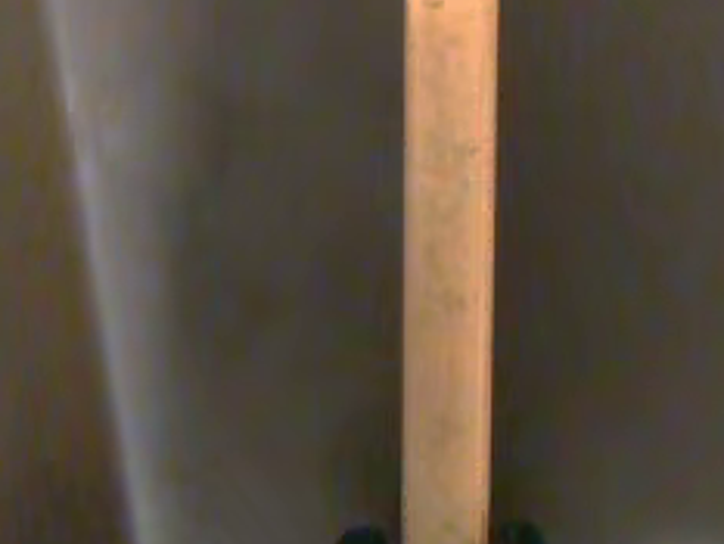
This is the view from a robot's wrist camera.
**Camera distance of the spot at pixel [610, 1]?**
3.6 in

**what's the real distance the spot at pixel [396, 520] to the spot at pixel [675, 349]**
1.2 in

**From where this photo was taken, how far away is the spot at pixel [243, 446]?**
4.0 in

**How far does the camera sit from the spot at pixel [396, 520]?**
3.9 in

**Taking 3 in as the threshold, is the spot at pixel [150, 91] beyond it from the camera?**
Yes

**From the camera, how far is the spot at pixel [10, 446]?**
4.1 in

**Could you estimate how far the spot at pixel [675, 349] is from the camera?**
3.6 in

